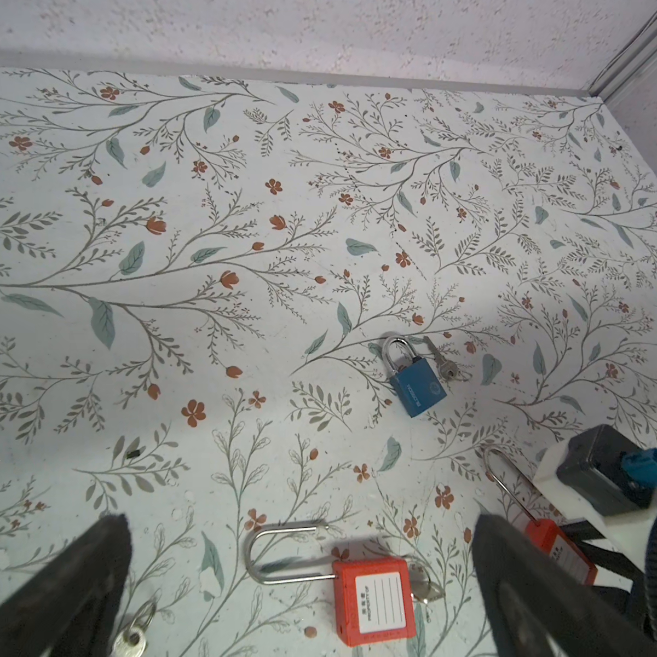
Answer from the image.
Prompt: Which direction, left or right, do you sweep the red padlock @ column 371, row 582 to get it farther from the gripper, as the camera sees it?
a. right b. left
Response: a

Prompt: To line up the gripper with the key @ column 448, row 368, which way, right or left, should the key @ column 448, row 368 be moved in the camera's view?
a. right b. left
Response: b

